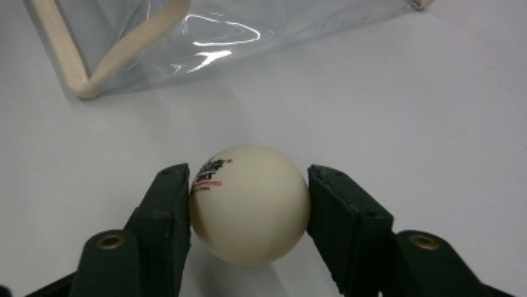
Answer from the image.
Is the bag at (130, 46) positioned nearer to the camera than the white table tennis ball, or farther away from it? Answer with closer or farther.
farther
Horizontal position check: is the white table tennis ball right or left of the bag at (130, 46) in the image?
right
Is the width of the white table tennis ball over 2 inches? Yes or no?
No.
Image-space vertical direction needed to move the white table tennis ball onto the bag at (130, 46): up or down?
up
